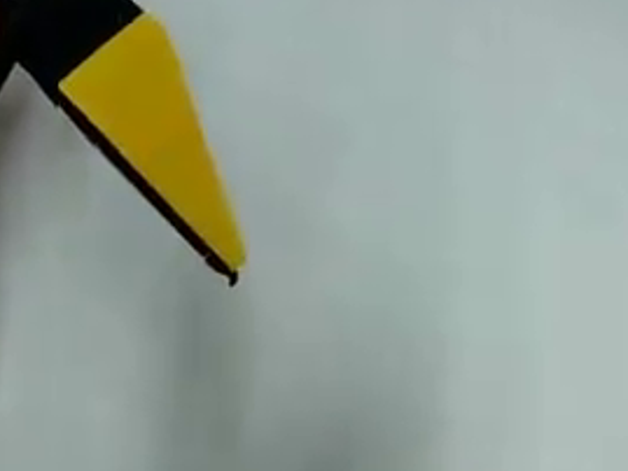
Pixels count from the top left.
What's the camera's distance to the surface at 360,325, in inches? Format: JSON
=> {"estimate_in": 6.0}
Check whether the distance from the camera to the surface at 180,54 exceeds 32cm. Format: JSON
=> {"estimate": false}
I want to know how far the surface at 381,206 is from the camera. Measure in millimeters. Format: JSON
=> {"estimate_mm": 170}
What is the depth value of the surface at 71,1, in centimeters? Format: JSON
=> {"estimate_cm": 8.0}
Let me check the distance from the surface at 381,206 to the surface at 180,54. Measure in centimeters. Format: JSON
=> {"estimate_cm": 11.1}
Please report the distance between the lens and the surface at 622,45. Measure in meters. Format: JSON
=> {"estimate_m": 0.220}
